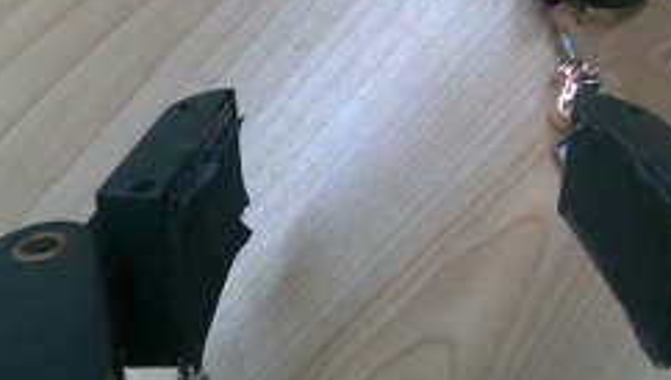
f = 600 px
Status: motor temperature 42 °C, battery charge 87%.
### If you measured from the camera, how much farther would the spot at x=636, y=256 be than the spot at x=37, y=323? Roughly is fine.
The range offset of the spot at x=636, y=256 beyond the spot at x=37, y=323 is 22 millimetres.

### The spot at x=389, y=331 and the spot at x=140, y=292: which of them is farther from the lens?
When the spot at x=389, y=331 and the spot at x=140, y=292 are compared by camera distance, the farther is the spot at x=389, y=331.

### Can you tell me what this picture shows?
It shows two black gripper fingers held open above a light wood-grain surface, with part of a tan item and a shiny copper-coloured piece near the top right.

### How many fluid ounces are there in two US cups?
Two US cups make 16 US fluid ounces.

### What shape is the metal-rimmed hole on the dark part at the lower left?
It is round, looking like an oval from this angle.

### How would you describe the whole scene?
A pair of dark gripper jaws reaches in from the left and right over a pale surface with a wood-grain pattern. In the upper right corner there is a partly visible tan item, with a shiny copper-coloured piece and bits of light blue near the right jaw. The middle of the surface is empty, with a soft patch of reflected light.

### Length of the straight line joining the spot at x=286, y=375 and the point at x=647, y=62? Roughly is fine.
In the real scene, the spot at x=286, y=375 and the point at x=647, y=62 are separated by 123 millimetres, point to point.

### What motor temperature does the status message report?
The motor temperature is reported as 42 °C.

